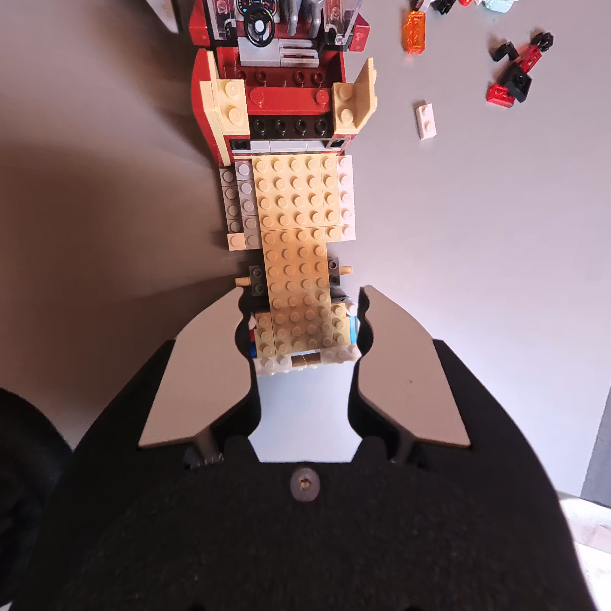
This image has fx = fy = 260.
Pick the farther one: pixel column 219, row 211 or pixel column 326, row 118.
pixel column 219, row 211
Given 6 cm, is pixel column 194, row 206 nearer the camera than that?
no
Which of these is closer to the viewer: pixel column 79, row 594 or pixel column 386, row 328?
pixel column 79, row 594
